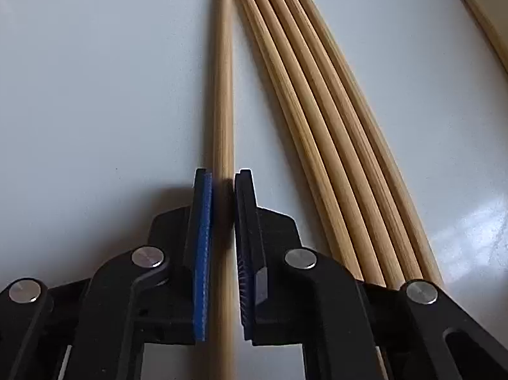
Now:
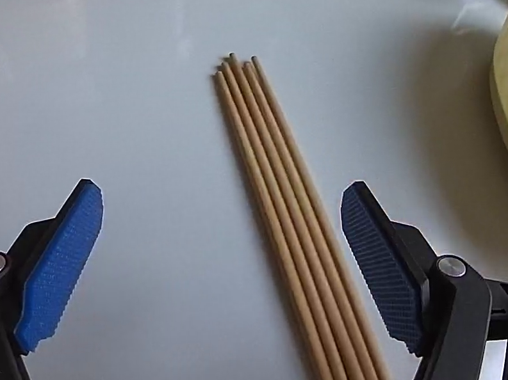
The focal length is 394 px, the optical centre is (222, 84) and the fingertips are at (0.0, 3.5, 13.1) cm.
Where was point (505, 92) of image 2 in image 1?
out of view
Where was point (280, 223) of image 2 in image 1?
[308, 121]
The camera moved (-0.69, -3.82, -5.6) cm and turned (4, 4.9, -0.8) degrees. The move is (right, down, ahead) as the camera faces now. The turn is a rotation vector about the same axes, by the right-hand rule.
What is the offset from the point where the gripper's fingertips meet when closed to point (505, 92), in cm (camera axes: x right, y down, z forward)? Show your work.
Match in image 1: out of view, so can't triangulate
Depth ~ 23.1 cm
Right of the camera ~ 20.5 cm
Down from the camera ~ 0.6 cm
Offset = (right, down, depth) - fingertips = (20.5, 0.6, 23.1) - (0.0, 3.5, 13.1) = (20.5, -2.9, 10.0) cm
If I closed now, would that point be between the fingertips? no
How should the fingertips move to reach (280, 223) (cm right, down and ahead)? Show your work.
Match in image 1: (308, 121)
Lens distortion: too large to triangulate
Depth ~ 19.3 cm
Right of the camera ~ 3.0 cm
Down from the camera ~ 7.2 cm
Offset = (right, down, depth) - fingertips = (3.0, 7.2, 19.3) - (0.0, 3.5, 13.1) = (3.0, 3.7, 6.2) cm
If I closed now, would that point be between the fingertips? no
